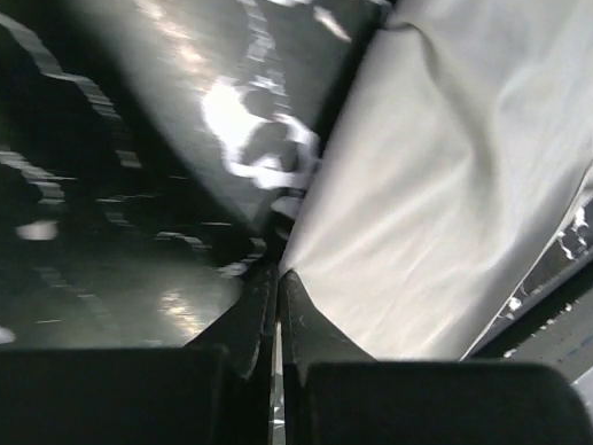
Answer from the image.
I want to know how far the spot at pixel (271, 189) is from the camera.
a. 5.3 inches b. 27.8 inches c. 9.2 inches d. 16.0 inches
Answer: a. 5.3 inches
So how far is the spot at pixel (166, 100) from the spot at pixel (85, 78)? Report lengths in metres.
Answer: 0.018 metres
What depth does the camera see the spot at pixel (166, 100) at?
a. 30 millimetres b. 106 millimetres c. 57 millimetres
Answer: b. 106 millimetres
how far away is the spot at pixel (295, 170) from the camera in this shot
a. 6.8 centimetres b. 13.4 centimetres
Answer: b. 13.4 centimetres
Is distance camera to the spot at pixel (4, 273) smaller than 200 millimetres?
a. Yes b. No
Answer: a. Yes
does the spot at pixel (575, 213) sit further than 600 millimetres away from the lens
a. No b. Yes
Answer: a. No
